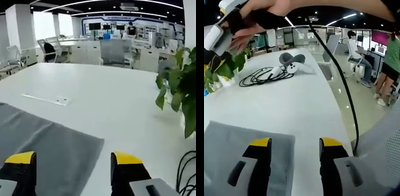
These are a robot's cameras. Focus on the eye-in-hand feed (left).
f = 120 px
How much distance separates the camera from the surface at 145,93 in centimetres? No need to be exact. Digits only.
58
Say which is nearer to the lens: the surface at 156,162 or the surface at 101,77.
surface at 156,162
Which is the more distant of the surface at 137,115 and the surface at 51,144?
surface at 137,115
